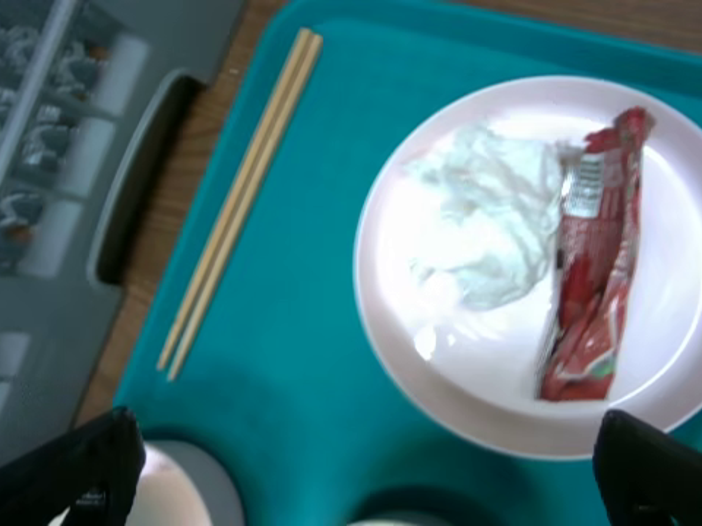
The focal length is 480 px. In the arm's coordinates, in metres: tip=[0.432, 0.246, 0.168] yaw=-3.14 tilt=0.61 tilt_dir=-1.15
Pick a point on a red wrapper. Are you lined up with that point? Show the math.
Red wrapper: pixel (598, 228)
Where the gripper would land if it went straight down: (453, 363)
Error right in the picture ≈ 0.071 m
Error up in the picture ≈ 0.066 m
Picture right, in the arm's axes = (cos(yaw), sin(yaw)) = (cos(-3.14), sin(-3.14)) = (-1.000, -0.002)
Picture up, in the arm's axes = (-sin(yaw), cos(yaw)) = (0.002, -1.000)
Move = error right × picture right + error up × picture up = 0.071 × (-1.000, -0.002) + 0.066 × (0.002, -1.000) = (-0.071, -0.066) m
New position = tip + move = (0.432, 0.246) + (-0.071, -0.066) = (0.361, 0.180) m
Distance to move = √((-0.071)² + (-0.066)²) = 0.097 m
Lined up (within 0.02 m)? 0.097 ≥ 0.02, so no
